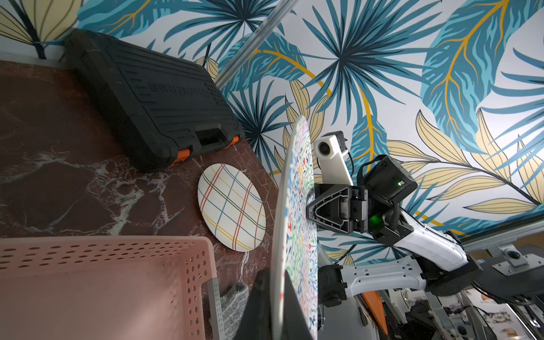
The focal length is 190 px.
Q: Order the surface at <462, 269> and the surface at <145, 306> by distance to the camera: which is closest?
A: the surface at <145, 306>
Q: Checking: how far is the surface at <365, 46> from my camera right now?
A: around 25.0 in
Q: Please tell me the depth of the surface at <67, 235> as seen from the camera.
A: around 10.4 in
